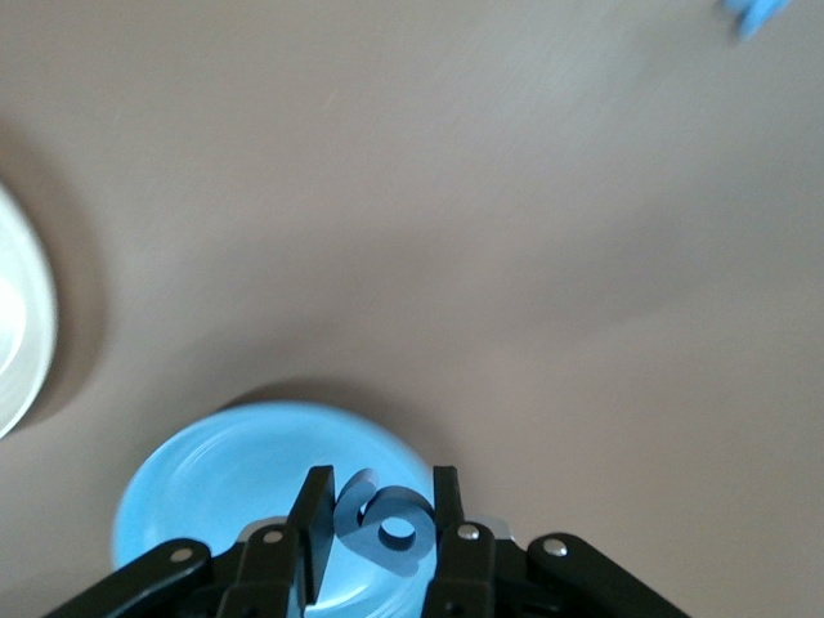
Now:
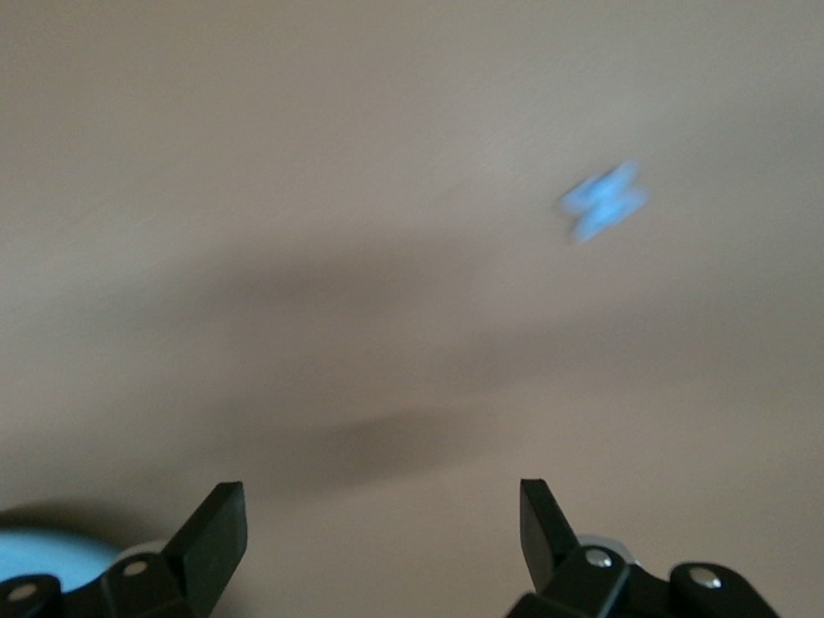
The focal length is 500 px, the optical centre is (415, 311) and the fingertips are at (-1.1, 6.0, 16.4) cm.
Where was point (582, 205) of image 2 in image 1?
[745, 1]
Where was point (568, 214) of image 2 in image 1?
[732, 12]
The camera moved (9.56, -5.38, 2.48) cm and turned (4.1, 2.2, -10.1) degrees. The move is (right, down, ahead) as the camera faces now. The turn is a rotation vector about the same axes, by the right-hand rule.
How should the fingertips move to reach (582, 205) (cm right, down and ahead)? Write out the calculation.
Match in image 1: (745, 1)
Lens distortion: small
Without the rotation = (745, 1) rotated by (-4.1, -2.2, 10.1) degrees = (750, 111)
Disparity in x = 750 − 582 = 168 px
Pixels from centre = 750 − 415 = 335 px
Depth = (focal length × move right − pixels from centre × move ahead) / disparity = (500 × 9.56 − 335 × 2.48) / 168 = (4780 − 830.8) / 168 = 3949.2 / 168 = 23.5 cm
Right of the camera = (x − centre x) × depth / focal length = (582 − 415) × 23.5 / 500 = 7.8 cm
Down from the camera = (y − centre y) × depth / focal length = (205 − 311) × 23.5 / 500 = -5.0 cm
From the fingertips = (right, down, depth) − fingertips = (7.8, -5.0, 23.5) − (-1.1, 6.0, 16.4) = (8.9, -11.0, 7.1) cm
Would the fingertips close on that exact spot? no
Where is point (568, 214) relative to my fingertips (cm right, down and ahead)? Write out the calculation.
Match in image 1: (732, 12)
Lens distortion: small
Without the rotation = (732, 12) rotated by (-4.1, -2.2, 10.1) degrees = (737, 119)
Disparity in x = 737 − 568 = 169 px
Pixels from centre = 737 − 415 = 322 px
Depth = (focal length × move right − pixels from centre × move ahead) / disparity = (500 × 9.56 − 322 × 2.48) / 169 = (4780 − 798.56) / 169 = 3981.44 / 169 = 23.6 cm
Right of the camera = (x − centre x) × depth / focal length = (568 − 415) × 23.6 / 500 = 7.2 cm
Down from the camera = (y − centre y) × depth / focal length = (214 − 311) × 23.6 / 500 = -4.6 cm
From the fingertips = (right, down, depth) − fingertips = (7.2, -4.6, 23.6) − (-1.1, 6.0, 16.4) = (8.3, -10.6, 7.2) cm
Would the fingertips close on that exact spot? no
